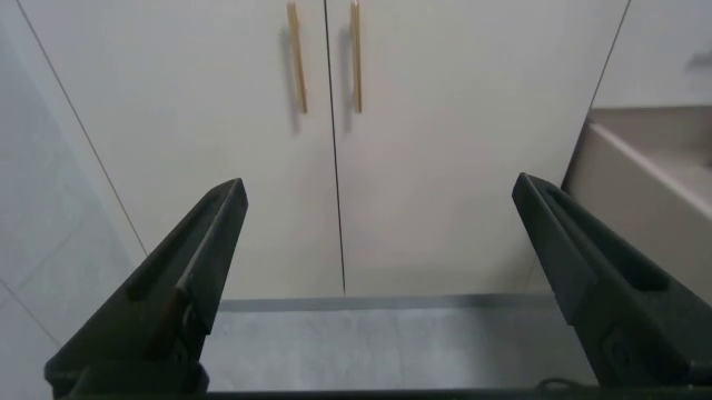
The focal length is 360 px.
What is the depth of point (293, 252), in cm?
75.3
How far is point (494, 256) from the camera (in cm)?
76.2
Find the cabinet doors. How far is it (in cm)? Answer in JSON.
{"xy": [446, 132], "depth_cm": 58.7}
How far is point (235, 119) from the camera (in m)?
0.57
